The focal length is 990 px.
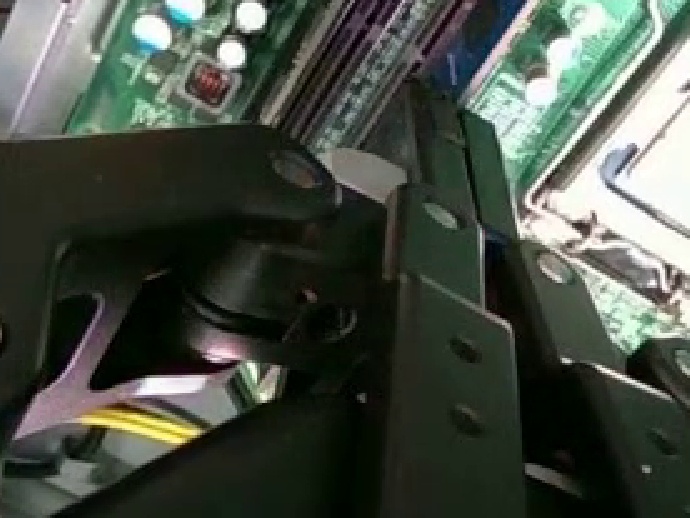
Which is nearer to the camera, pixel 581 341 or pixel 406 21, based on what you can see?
pixel 581 341

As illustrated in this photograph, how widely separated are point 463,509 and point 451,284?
1.45 inches

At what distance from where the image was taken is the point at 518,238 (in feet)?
0.438

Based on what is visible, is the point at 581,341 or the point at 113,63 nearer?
the point at 581,341

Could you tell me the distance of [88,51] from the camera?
0.699ft

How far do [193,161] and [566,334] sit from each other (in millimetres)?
47

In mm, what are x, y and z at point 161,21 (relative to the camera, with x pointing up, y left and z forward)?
(47, 36, 192)

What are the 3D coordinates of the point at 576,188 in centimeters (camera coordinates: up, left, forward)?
(1.5, -4.9, 20.6)

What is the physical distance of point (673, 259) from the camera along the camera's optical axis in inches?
8.28

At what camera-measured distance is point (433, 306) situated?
100 mm

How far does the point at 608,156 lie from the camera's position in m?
0.200

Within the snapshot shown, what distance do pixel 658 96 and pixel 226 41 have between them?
85 millimetres

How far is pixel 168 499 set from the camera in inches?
2.88

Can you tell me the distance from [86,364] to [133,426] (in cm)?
12.5

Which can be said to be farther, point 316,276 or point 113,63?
point 113,63

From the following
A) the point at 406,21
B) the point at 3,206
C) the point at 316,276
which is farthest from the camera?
the point at 406,21

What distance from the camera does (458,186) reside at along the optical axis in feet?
0.460

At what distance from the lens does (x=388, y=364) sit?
0.089m

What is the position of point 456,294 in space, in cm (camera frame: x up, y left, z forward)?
(-0.4, -1.2, 10.6)

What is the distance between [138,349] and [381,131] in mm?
101

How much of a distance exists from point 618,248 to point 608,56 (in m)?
0.044

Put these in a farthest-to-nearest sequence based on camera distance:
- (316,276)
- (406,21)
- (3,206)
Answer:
(406,21)
(316,276)
(3,206)

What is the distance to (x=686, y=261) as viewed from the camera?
21.0 centimetres
